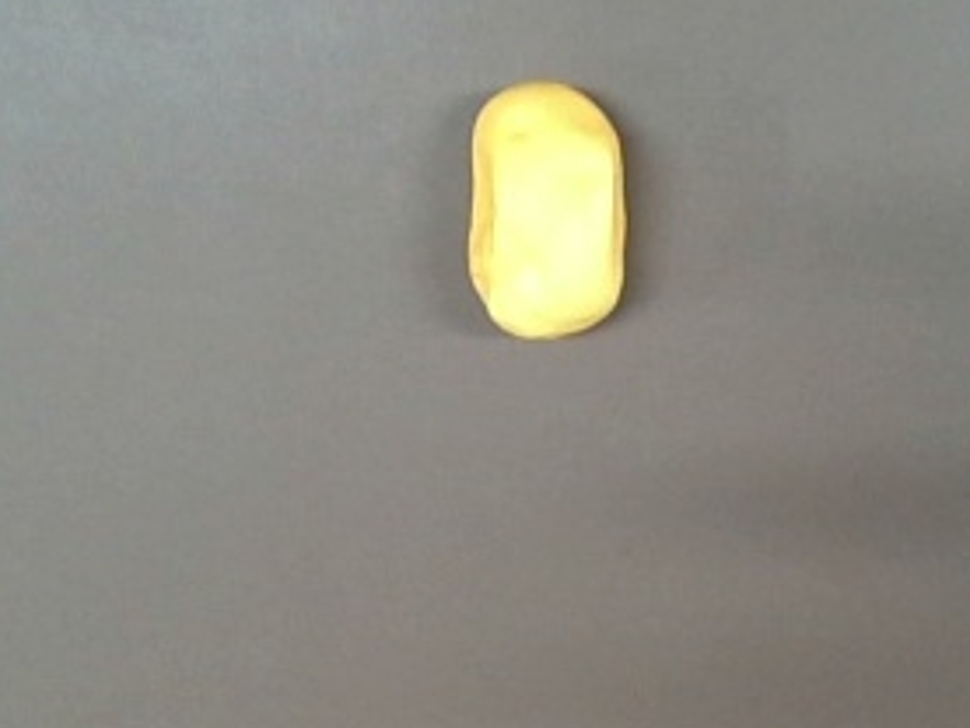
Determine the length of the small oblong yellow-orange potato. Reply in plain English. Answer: My estimate is 90 mm.
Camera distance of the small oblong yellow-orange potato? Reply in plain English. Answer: I'd say 473 mm.
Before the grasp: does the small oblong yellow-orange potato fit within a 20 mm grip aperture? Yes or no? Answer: No
